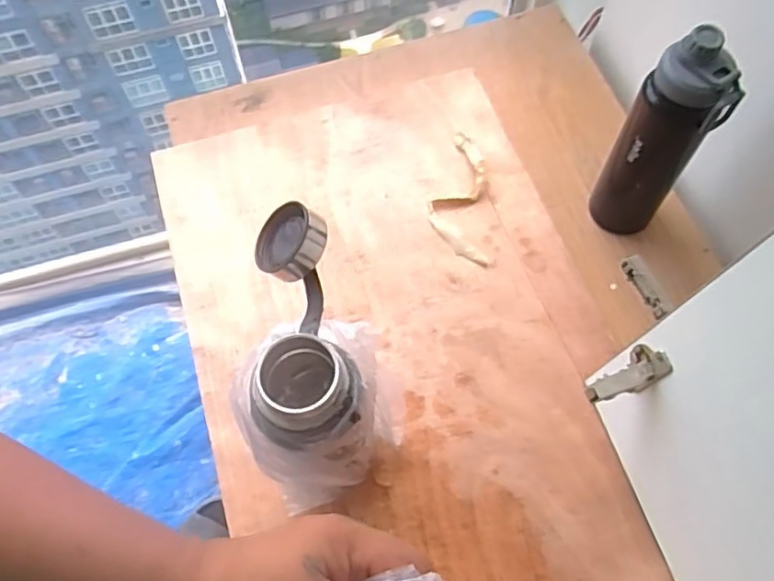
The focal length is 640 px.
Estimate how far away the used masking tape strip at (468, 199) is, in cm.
79.1
